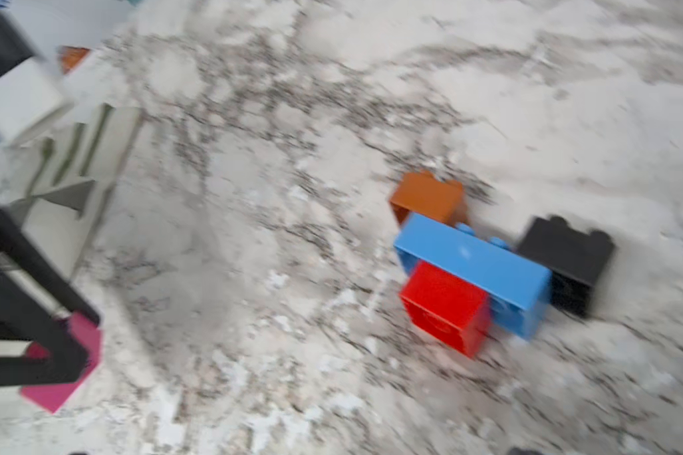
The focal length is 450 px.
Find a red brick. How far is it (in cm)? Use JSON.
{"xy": [447, 307], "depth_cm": 18.4}
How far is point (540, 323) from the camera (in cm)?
19.6
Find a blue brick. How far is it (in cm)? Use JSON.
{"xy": [474, 271], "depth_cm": 18.6}
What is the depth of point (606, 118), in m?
0.23
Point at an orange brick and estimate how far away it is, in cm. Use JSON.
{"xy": [427, 197], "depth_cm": 21.6}
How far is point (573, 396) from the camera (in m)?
0.18
